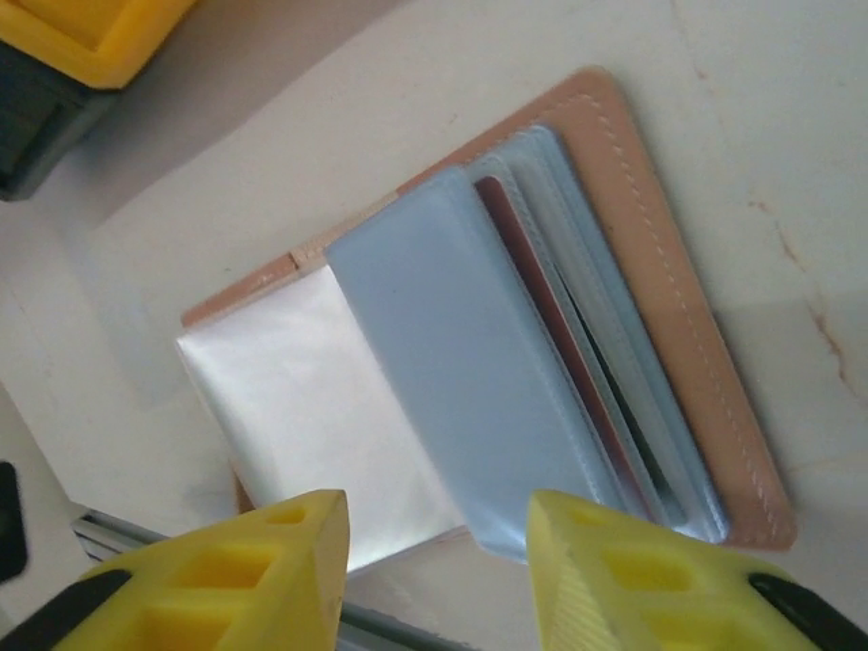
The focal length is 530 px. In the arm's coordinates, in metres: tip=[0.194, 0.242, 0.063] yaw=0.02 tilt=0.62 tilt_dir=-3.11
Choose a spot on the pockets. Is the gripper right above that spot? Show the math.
Pockets: at (448, 353)
Where the gripper would land: (515, 434)
Gap right in the picture: about -0.018 m
Gap up in the picture: about 0.014 m
Picture right, in the arm's axes = (cos(yaw), sin(yaw)) = (cos(0.02), sin(0.02)) = (1.000, 0.020)
Picture up, in the arm's axes = (-sin(yaw), cos(yaw)) = (-0.020, 1.000)
Move = gap right * picture right + gap up * picture up = -0.018 * (1.000, 0.020) + 0.014 * (-0.020, 1.000) = (-0.018, 0.014) m
Goal = tip + move = (0.194, 0.242) + (-0.018, 0.014) = (0.176, 0.256) m
Distance to move = sqrt((-0.018)^2 + 0.014^2) = 0.023 m
Lined up (within 0.02 m)? 0.023 >= 0.02, so no
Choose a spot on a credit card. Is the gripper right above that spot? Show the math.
Credit card: at (545, 305)
Where the gripper would land: (515, 434)
Gap right in the picture: about 0.001 m
Gap up in the picture: about 0.028 m
Picture right, in the arm's axes = (cos(yaw), sin(yaw)) = (cos(0.02), sin(0.02)) = (1.000, 0.020)
Picture up, in the arm's axes = (-sin(yaw), cos(yaw)) = (-0.020, 1.000)
Move = gap right * picture right + gap up * picture up = 0.001 * (1.000, 0.020) + 0.028 * (-0.020, 1.000) = (0.000, 0.028) m
Goal = tip + move = (0.194, 0.242) + (0.000, 0.028) = (0.194, 0.270) m
Distance to move = sqrt(0.000^2 + 0.028^2) = 0.028 m
Lined up (within 0.02 m)? 0.028 >= 0.02, so no
